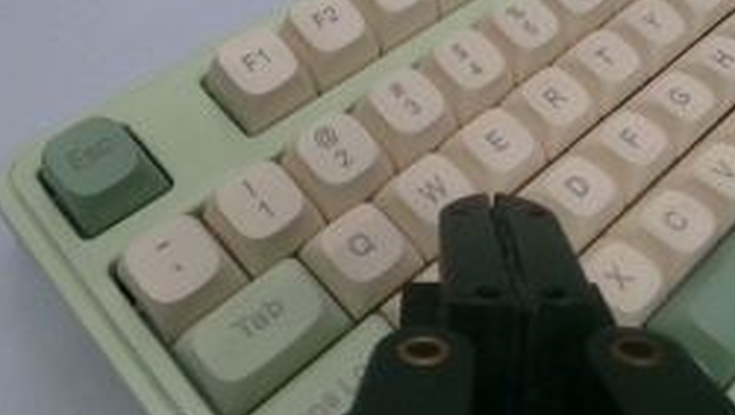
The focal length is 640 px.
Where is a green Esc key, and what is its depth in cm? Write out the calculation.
Location: (104, 178)
Edges: (71, 129), (128, 215)
Apparent size = √((128 - 71)² + (215 - 129)²) = 103 px
True size ≈ 1.9 cm
Distance from the camera = focal length · true size / apparent size = 640 · 1.9 / 103 = 11.8 cm
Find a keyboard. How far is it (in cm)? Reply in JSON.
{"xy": [710, 51], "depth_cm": 15.5}
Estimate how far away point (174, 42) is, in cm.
18.5
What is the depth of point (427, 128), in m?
0.134
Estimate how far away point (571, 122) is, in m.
0.141
